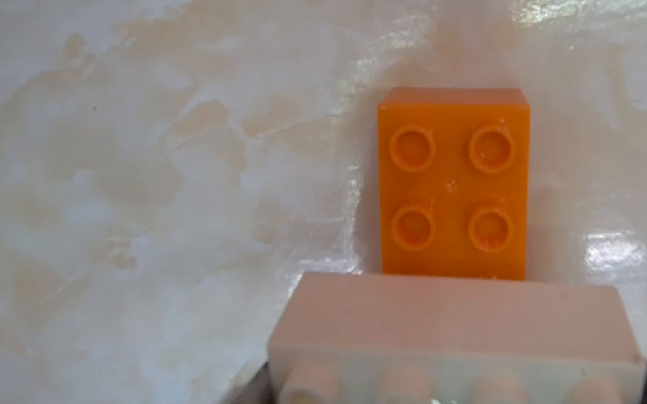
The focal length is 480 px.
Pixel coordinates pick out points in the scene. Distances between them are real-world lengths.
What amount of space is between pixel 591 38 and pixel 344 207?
73mm

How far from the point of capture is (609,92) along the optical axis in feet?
0.329

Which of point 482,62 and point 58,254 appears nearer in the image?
point 482,62

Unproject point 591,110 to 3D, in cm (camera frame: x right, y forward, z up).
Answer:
(6.4, 10.3, 2.0)

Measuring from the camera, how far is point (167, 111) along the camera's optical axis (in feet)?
0.441

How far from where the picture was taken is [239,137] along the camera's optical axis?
0.131 metres

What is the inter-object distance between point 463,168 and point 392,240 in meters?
0.021

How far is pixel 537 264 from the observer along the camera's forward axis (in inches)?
4.68

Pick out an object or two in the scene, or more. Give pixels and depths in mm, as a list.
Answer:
- orange brick [453,183]: 97 mm
- white brick [456,331]: 78 mm

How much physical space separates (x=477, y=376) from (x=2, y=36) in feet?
0.454

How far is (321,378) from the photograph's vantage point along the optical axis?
8.0 centimetres

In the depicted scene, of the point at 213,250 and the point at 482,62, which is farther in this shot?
the point at 213,250

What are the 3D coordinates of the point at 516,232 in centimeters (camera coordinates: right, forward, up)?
(4.1, 9.7, -0.6)

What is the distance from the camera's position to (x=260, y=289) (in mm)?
144

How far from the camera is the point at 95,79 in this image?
13.7 centimetres

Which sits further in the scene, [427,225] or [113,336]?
[113,336]

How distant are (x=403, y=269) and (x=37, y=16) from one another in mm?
109

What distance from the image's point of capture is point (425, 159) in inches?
3.77
